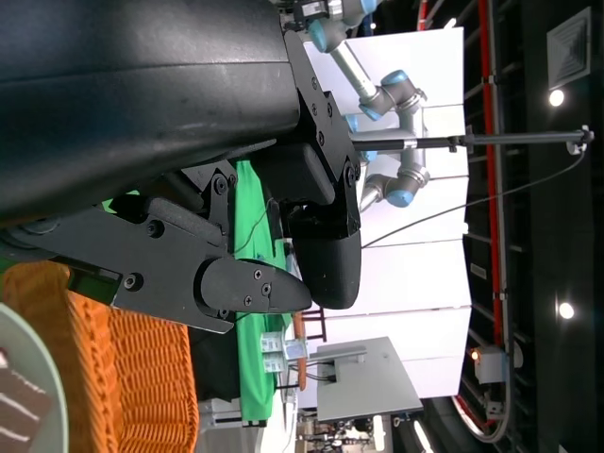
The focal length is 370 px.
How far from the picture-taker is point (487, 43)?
4.36 m

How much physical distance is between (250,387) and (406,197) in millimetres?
1160

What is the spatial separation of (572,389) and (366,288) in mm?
2983

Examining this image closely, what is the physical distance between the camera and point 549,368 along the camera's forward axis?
12.884 feet

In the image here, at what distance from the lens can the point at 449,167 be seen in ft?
6.79

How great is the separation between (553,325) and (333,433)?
3.27 metres

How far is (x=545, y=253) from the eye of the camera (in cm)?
382.8

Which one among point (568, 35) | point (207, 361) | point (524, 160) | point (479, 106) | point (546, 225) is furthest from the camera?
point (479, 106)

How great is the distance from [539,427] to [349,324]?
3.56 metres

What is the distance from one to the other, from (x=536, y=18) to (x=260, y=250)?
13.154ft

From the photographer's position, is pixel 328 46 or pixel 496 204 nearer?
pixel 328 46

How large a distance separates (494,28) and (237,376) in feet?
15.95

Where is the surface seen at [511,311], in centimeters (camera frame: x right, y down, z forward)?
(259.8, 107.7, 466.4)

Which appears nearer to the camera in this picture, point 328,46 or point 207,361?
point 207,361

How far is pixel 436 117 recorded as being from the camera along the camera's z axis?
204.4 centimetres

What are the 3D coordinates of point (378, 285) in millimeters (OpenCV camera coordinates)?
(420, 345, 2196)

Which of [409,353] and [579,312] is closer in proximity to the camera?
[409,353]

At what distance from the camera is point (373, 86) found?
1663 mm

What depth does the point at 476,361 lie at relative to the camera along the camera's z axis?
486.1 centimetres

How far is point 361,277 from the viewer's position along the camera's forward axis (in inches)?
86.27

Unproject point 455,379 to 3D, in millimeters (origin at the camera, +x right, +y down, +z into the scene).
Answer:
(943, 977, 2347)

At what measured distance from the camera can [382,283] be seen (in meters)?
2.19

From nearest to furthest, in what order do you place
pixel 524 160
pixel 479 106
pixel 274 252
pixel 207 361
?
pixel 207 361, pixel 274 252, pixel 524 160, pixel 479 106
